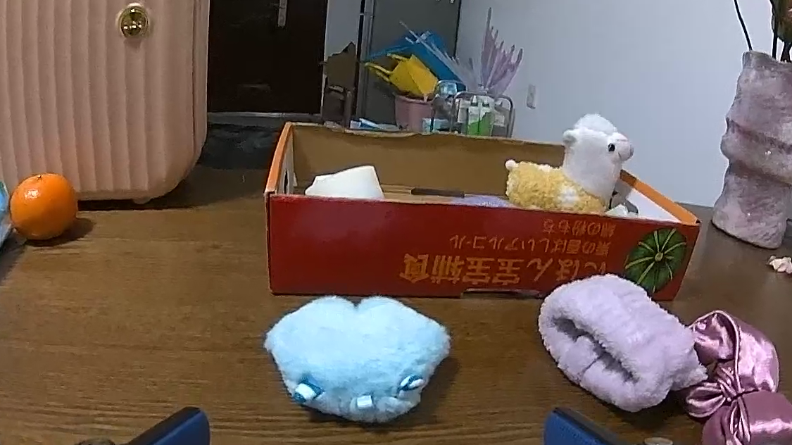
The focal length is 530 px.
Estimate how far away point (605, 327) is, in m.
0.260
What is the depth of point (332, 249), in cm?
33.2
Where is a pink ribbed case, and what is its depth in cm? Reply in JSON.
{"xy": [34, 77], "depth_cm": 37.8}
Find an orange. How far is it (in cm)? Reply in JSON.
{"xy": [42, 205], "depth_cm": 36.8}
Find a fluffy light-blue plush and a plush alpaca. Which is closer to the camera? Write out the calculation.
Fluffy light-blue plush: at (363, 364), depth ≈ 23.5 cm
Plush alpaca: at (598, 151), depth ≈ 43.0 cm
Comparison: 23.5 < 43.0
Answer: fluffy light-blue plush
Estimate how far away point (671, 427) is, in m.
0.252
